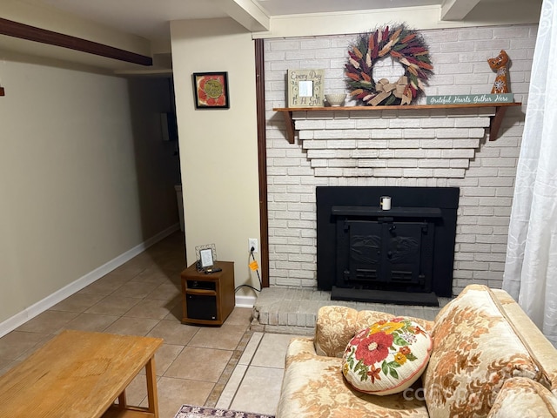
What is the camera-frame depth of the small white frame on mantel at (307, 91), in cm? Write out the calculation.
Edges: (304, 69), (304, 107)
Actual size parallel to the image plane ~ 26.4 cm
Apparent size = 107 - 69 = 38 px
Focal length ~ 430 px
Distance from the camera = focal length * actual size / apparent size = 430 * 26.4 / 38 = 298.7 cm
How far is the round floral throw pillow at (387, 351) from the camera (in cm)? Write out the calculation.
Edges: (342, 356), (430, 356)
Actual size parallel to the image plane ~ 32.1 cm
Apparent size = 430 - 342 = 88 px
Distance from the camera = focal length * actual size / apparent size = 430 * 32.1 / 88 = 156.9 cm
